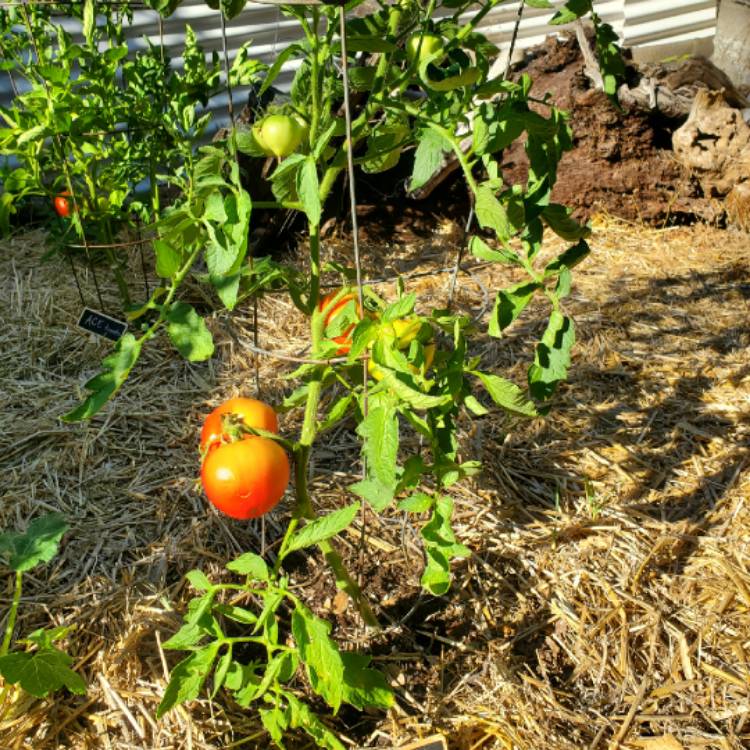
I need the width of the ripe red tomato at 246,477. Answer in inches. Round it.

3

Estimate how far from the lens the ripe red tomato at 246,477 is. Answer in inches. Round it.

45

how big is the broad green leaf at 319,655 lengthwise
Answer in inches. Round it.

4

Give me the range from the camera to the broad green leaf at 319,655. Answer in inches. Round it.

43

